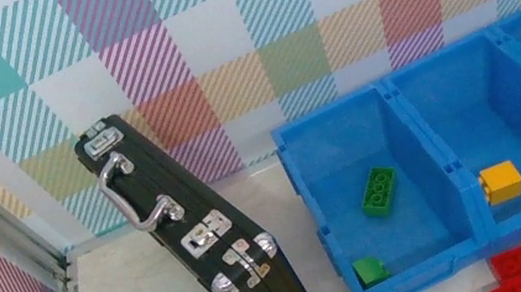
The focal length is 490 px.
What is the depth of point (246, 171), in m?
0.754
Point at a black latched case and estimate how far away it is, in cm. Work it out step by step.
Position in the image: (234, 257)
Endpoints: (180, 260), (232, 206)
Span in the image = sqrt((232 - 180)^2 + (260 - 206)^2) = 75 px
Actual span ≈ 6.3 cm
Distance = focal length * actual span / span in the image = 490 * 6.3 / 75 = 41.2 cm
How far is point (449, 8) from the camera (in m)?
0.686
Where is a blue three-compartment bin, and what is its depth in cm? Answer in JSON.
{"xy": [484, 103], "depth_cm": 67.8}
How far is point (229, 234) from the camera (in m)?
0.397
